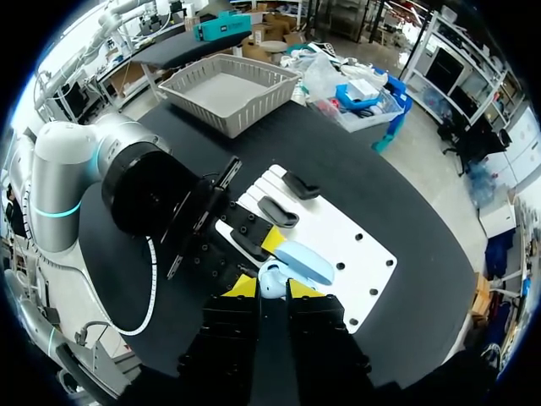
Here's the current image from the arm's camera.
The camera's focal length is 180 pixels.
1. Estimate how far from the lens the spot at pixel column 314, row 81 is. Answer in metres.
0.665m.
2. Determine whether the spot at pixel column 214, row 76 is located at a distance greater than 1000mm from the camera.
No.
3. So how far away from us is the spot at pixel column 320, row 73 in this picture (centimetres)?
69.3cm.
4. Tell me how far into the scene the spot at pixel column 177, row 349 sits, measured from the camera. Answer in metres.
0.213m.
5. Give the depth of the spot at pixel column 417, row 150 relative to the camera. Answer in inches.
55.3in.
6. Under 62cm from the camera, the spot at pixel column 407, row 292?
Yes.
